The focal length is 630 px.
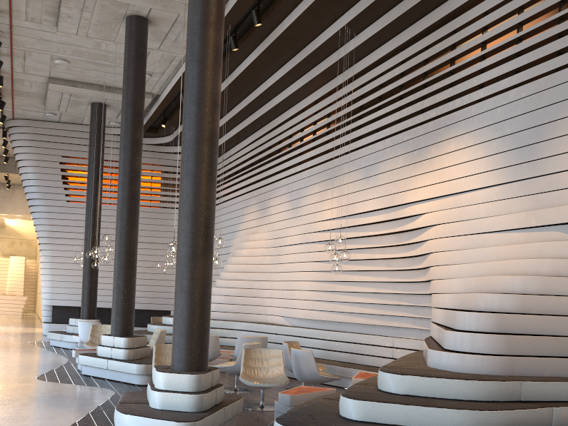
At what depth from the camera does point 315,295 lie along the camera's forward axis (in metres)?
11.6

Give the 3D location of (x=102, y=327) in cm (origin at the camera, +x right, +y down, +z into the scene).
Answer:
(-361, 226, 1224)

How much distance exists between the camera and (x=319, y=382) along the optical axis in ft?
28.5

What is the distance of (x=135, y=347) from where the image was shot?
10.0 m

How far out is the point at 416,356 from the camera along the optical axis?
6.74 meters

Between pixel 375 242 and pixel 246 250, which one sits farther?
pixel 246 250

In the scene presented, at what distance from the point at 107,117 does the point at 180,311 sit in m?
11.9

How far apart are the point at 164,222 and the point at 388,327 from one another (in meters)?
9.90

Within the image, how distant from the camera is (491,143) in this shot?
24.7 ft

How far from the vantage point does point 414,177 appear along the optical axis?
8.90m

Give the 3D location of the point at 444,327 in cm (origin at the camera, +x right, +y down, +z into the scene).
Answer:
(165, 118, 645)

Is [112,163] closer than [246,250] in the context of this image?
No

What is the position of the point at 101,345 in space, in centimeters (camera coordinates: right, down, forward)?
(-303, 219, 1016)

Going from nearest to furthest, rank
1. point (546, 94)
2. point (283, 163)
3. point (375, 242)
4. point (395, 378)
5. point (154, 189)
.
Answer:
point (395, 378)
point (546, 94)
point (375, 242)
point (283, 163)
point (154, 189)

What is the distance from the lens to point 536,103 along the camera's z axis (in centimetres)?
697

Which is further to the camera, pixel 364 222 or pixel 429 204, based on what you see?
pixel 364 222

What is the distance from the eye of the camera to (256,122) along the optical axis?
1464cm

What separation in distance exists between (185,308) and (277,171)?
7821 mm

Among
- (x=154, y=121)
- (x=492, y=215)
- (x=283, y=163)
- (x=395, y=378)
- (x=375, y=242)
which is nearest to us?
(x=395, y=378)

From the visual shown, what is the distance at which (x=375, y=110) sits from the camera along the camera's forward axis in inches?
406

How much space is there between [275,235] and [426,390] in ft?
28.1

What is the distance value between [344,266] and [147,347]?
143 inches

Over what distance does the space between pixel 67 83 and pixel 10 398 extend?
862 centimetres
